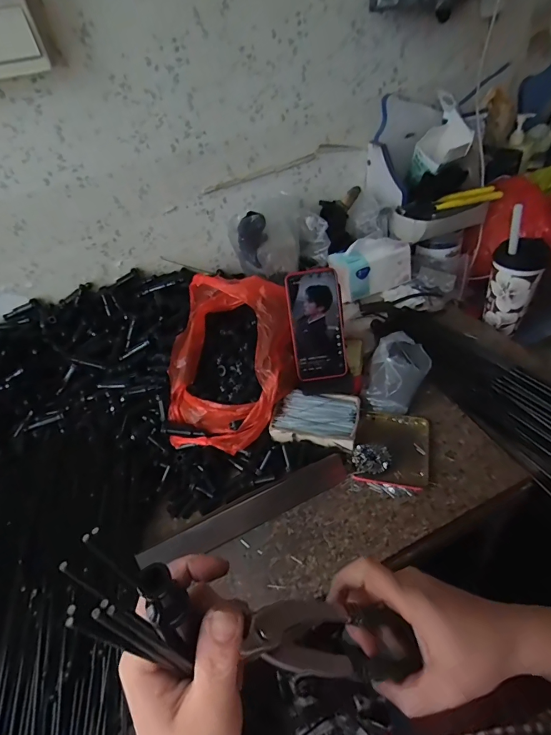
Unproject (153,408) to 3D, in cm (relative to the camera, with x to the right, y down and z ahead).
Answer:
(-19.8, 6.7, 63.3)

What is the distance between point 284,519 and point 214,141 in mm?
674

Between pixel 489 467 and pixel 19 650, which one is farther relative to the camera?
pixel 489 467

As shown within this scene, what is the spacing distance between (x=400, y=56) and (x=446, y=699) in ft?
3.269

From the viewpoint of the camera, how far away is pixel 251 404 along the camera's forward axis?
1.873 feet

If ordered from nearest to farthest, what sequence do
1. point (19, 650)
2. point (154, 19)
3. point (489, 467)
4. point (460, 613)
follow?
point (460, 613) < point (19, 650) < point (489, 467) < point (154, 19)

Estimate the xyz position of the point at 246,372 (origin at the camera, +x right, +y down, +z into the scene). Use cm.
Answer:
(-4.6, 0.8, 61.0)

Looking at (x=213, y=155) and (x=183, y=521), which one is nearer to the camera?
(x=183, y=521)

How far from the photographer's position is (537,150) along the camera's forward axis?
37.31 inches

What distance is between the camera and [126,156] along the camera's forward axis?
688 millimetres

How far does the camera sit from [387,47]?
0.760 m

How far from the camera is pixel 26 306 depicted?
29.47 inches

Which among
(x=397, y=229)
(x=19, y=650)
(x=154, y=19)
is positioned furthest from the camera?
(x=397, y=229)

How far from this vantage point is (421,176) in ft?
2.844

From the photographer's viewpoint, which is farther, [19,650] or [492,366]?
[492,366]

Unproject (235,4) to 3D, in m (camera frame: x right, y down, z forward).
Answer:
(-0.064, -0.580, 0.623)

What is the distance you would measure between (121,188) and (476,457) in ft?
2.428

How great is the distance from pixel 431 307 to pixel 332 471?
1.498 feet

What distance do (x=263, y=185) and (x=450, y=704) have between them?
0.838 meters

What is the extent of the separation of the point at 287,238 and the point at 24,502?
61.9cm

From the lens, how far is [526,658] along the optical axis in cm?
25.7

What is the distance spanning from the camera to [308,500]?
0.527m

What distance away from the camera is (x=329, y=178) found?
864mm
